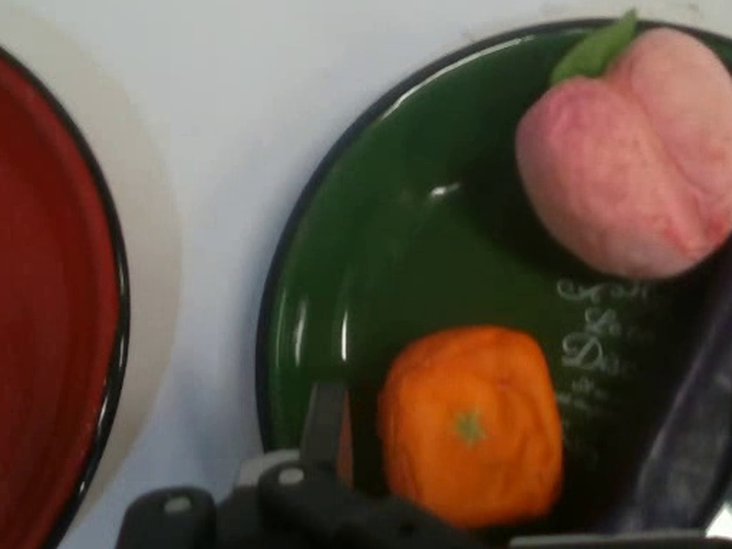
Question: How far is the orange toy tangerine at pixel x=471, y=426 from me, looking through this camera?
Answer: 24.2 centimetres

Question: camera to the point at x=12, y=459 distance pls
Answer: 28.6 centimetres

Question: How far is the round green plate at pixel x=348, y=268 from where the picture was taken?
Answer: 29.2 centimetres

Question: How far is the orange toy tangerine at pixel x=471, y=426 located from the round green plate at pixel x=348, y=268?
Answer: 7.6 centimetres

Question: Report the depth value at the point at x=444, y=94.
Answer: 29.2 centimetres

Question: What depth does the camera see the point at x=464, y=122 at?
Answer: 30.0 centimetres

Question: I want to know how far the point at x=464, y=122 is from the point at x=444, y=94.
Answer: 1.4 centimetres

